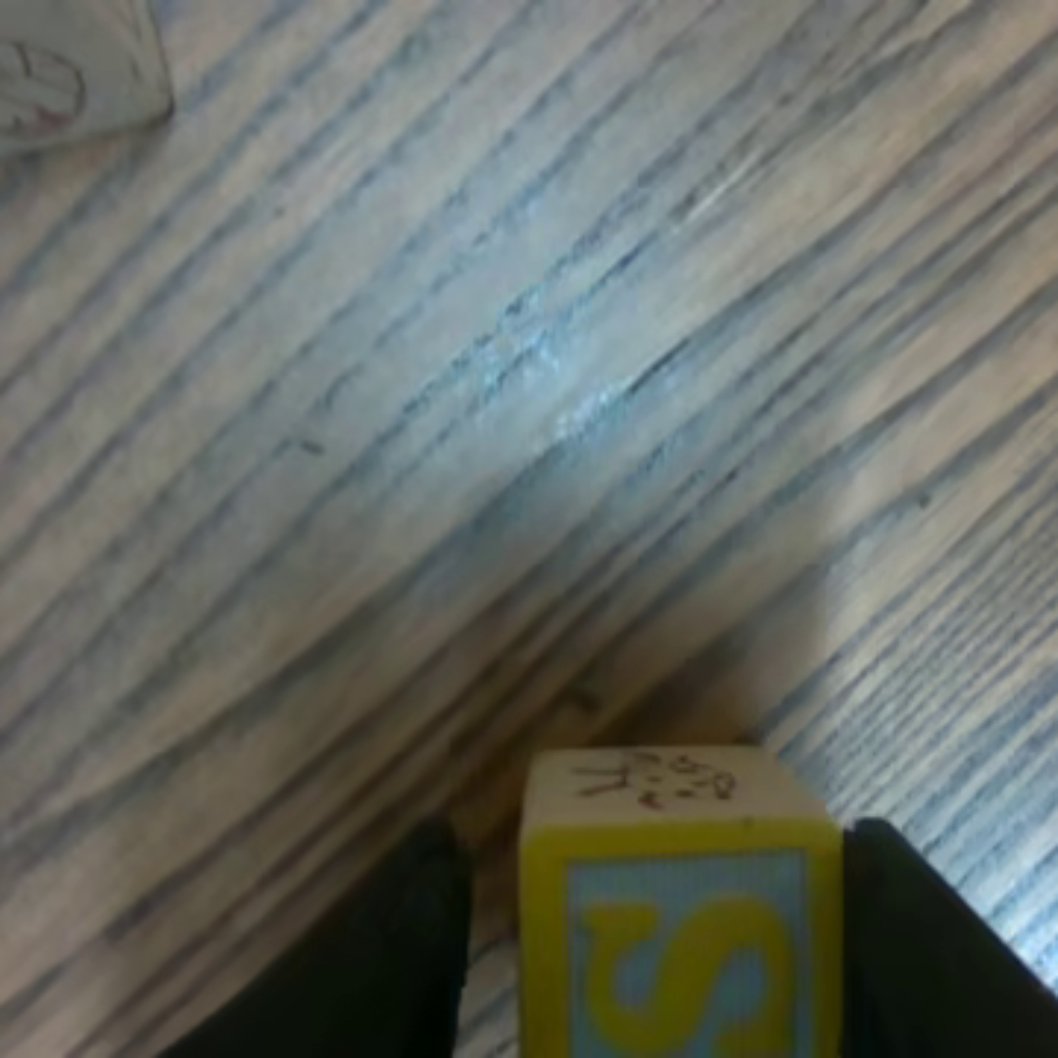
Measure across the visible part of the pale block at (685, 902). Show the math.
Real size: about 2.8 cm
Edges: (521, 902), (841, 902)
Apparent size = 841 - 521 = 320 px
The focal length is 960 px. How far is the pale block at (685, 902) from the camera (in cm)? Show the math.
Distance = focal length * real size / apparent size = 960 * 2.8 / 320 = 8.4 cm
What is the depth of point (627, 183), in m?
0.118
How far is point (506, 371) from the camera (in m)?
0.116
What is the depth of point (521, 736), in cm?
11.6
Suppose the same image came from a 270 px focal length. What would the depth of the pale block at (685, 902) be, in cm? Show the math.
Distance = focal length * real size / apparent size = 270 * 2.8 / 320 = 2.4 cm
